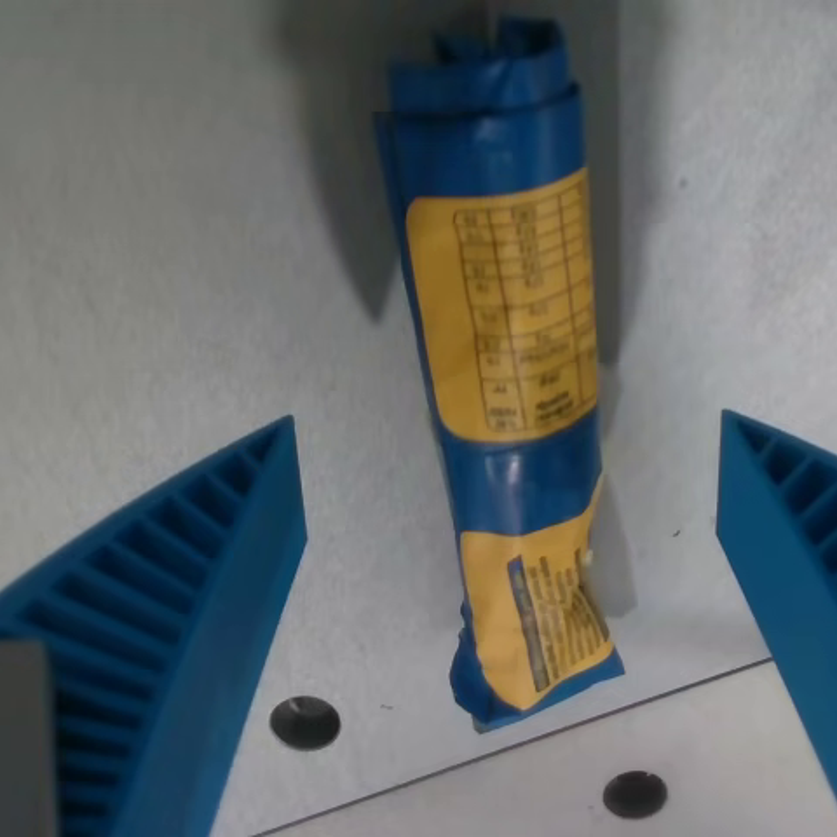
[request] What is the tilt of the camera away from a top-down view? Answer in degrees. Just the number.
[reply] 27
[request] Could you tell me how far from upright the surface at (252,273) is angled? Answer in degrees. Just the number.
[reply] 90
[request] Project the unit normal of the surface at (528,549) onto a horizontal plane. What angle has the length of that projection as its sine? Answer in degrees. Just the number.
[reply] 5
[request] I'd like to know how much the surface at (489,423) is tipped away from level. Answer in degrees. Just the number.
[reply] 22
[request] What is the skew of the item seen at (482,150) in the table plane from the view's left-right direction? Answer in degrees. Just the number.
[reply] 81
